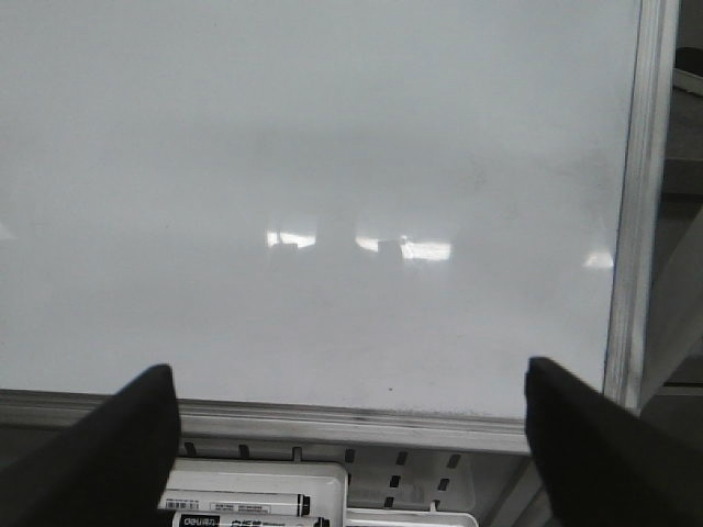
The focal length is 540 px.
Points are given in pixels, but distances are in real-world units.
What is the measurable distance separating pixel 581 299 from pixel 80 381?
27.1 cm

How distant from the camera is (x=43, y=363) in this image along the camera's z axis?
0.936 ft

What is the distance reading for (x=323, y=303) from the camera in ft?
0.95

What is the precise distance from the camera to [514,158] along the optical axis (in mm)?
283

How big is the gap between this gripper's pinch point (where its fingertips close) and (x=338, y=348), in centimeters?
17.5

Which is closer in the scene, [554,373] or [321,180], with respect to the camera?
[554,373]

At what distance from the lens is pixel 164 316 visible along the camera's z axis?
11.24 inches

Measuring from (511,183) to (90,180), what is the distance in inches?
8.58

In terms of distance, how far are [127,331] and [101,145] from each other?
9.7 centimetres

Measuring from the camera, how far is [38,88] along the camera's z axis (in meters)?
0.27

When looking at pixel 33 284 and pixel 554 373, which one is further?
pixel 33 284

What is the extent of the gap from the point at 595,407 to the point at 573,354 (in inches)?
8.76

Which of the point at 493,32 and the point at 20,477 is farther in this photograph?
the point at 493,32

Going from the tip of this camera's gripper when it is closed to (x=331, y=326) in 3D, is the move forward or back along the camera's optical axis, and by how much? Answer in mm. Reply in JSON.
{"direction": "forward", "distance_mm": 172}

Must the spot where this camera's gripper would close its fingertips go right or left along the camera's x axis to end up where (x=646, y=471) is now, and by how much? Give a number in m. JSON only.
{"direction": "right", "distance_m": 0.038}

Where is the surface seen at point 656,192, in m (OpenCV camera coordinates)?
(0.157, -0.031, 0.283)

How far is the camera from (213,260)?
283mm

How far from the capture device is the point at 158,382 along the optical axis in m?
0.10

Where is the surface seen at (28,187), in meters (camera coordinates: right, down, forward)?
(-0.167, -0.033, 0.277)

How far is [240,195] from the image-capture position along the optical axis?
281 millimetres

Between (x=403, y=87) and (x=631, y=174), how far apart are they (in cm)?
12.7

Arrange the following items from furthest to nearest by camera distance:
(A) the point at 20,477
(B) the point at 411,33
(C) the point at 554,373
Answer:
(B) the point at 411,33 > (C) the point at 554,373 > (A) the point at 20,477

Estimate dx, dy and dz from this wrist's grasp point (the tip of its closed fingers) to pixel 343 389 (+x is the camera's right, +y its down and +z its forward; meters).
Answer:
(-0.008, 0.043, 0.176)

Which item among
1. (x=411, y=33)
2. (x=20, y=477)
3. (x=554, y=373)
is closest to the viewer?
(x=20, y=477)

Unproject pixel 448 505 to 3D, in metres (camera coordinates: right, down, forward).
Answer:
(0.081, 0.223, 0.476)

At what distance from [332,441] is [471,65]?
0.21 m

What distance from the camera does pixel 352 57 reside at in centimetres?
27.5
